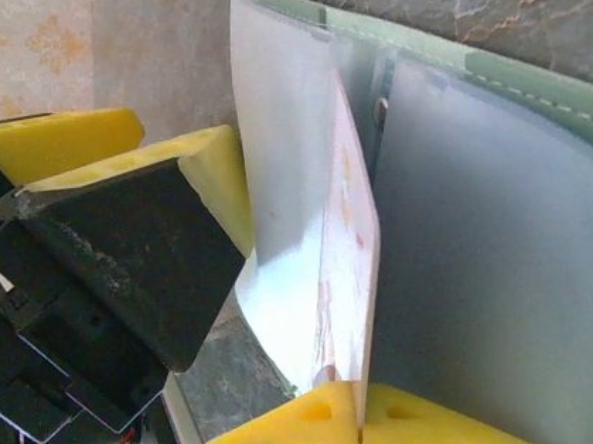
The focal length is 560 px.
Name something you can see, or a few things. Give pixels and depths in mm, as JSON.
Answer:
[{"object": "card", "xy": [348, 249], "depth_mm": 96}]

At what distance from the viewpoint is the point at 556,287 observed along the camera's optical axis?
0.218 feet

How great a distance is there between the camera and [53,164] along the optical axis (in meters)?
0.238

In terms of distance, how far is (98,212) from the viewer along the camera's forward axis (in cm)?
13.4

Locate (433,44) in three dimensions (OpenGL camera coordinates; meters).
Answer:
(0.023, 0.030, -0.091)

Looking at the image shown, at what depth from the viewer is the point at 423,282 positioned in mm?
93

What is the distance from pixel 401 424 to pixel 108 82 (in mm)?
478

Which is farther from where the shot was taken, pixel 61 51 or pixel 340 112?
pixel 61 51

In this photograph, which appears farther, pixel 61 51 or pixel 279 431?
pixel 61 51

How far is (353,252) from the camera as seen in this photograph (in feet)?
0.301

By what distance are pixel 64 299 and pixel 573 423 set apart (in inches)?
4.52

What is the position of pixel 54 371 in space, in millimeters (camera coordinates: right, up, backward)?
(-64, -39, -156)

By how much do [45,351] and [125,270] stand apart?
1.01 inches

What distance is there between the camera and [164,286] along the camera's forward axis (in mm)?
147

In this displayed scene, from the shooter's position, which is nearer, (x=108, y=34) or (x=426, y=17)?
(x=426, y=17)

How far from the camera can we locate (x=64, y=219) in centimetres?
12.9

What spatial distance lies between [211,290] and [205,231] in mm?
17

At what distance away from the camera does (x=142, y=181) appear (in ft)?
0.455
